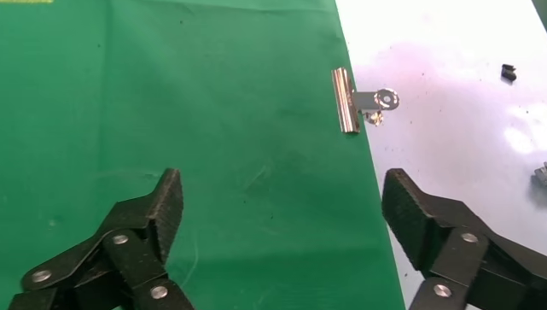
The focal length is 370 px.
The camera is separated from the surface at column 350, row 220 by 33.1cm.
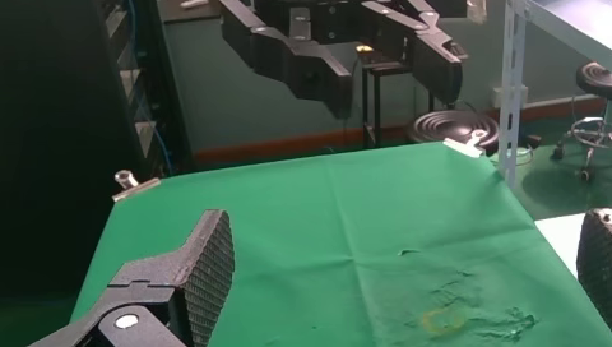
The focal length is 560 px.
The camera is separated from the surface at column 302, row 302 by 64.6cm.
